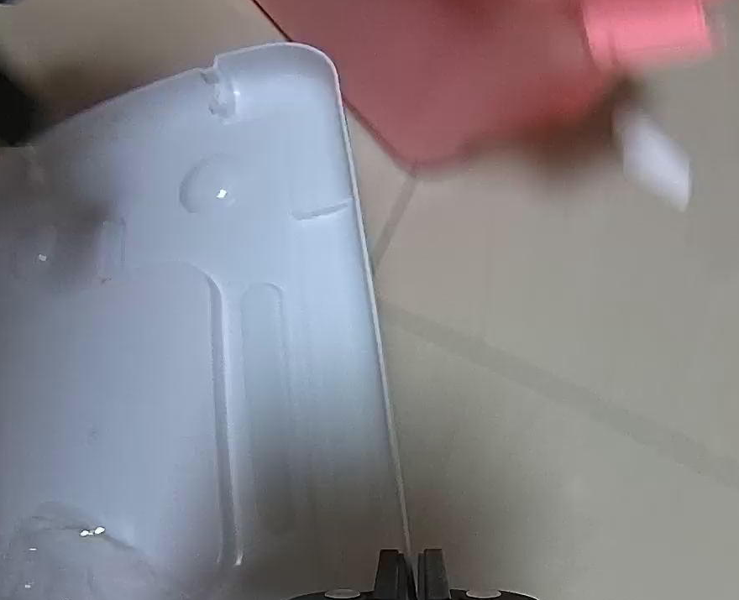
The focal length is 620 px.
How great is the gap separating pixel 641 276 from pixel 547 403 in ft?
0.345

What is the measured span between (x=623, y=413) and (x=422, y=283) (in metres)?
0.115

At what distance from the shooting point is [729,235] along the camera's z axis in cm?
36.6

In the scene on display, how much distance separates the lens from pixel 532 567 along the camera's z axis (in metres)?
0.239

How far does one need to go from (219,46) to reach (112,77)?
0.062 m

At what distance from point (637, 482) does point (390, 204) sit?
17.8 cm

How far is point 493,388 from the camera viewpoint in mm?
272

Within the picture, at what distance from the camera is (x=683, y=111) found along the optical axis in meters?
0.416

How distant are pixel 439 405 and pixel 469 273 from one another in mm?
69

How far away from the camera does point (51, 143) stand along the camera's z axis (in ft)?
0.776

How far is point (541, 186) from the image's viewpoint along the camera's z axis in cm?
33.5

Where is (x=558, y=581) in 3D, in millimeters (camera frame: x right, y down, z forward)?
(80, 117, 239)

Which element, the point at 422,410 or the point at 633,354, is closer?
the point at 422,410

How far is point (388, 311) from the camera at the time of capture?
277 millimetres

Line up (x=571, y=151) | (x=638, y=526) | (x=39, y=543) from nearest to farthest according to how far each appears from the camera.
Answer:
(x=39, y=543) → (x=638, y=526) → (x=571, y=151)

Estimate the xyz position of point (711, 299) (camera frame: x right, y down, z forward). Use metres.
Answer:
(0.201, -0.008, 0.335)

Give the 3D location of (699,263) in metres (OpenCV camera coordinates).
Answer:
(0.197, -0.029, 0.345)

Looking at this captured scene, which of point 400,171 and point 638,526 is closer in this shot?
point 638,526

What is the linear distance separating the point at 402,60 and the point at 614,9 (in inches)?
4.29

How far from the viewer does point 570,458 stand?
0.873ft

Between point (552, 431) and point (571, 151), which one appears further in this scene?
point (571, 151)

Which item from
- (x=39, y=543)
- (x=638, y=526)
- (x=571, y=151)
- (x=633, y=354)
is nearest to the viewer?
(x=39, y=543)

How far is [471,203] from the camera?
0.317 meters
